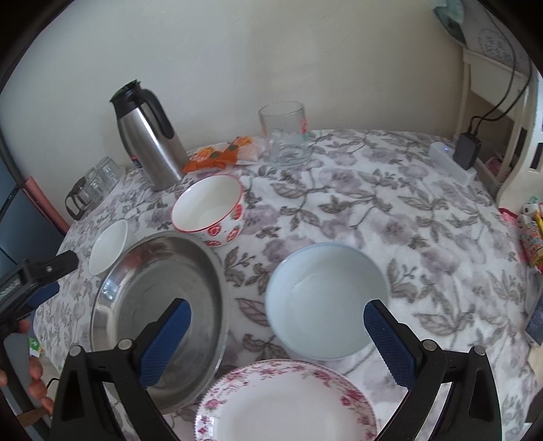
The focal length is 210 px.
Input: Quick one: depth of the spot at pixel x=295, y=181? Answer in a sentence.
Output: It's 14.0 inches away.
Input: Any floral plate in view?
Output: Yep.
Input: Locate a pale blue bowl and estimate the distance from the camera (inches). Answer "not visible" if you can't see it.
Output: x=326, y=299, 8.3 inches
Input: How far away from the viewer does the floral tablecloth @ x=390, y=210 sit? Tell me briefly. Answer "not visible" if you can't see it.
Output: Roughly 11.0 inches.
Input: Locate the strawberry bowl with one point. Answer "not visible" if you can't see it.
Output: x=209, y=207
